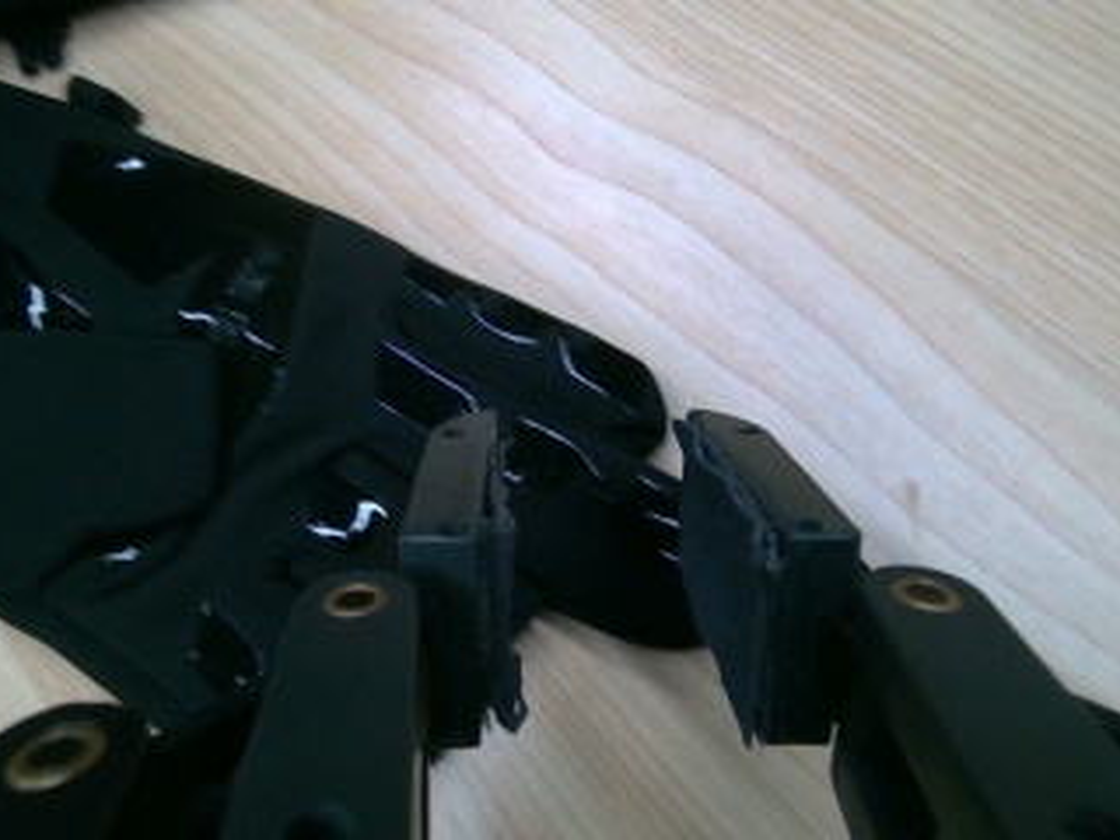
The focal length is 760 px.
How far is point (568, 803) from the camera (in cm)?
12.5
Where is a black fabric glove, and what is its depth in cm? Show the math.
Pixel: (127, 369)
Edges: (111, 689), (330, 215)
Apparent size = √((330 − 111)² + (689 − 215)²) = 522 px
Actual size ≈ 9.6 cm
Distance = focal length × actual size / apparent size = 760 × 9.6 / 522 = 14.0 cm
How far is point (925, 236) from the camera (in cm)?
14.6
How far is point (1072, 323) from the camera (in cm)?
13.9
